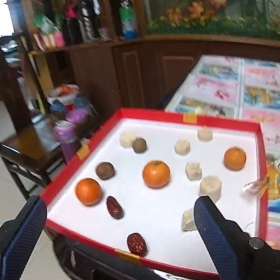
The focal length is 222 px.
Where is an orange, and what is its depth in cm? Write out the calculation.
Location: (89, 192)
Edge pixels: (79, 181), (98, 202)
Apparent size = sqrt((98 - 79)**2 + (202 - 181)**2) = 28 px
Real size ~ 3.5 cm
Distance from the camera = focal length * real size / apparent size = 222 * 3.5 / 28 = 27.8 cm
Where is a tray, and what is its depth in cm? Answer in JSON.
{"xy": [262, 183], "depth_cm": 21.6}
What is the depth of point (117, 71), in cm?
161.8
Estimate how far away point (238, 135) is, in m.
0.344
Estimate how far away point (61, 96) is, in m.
1.909
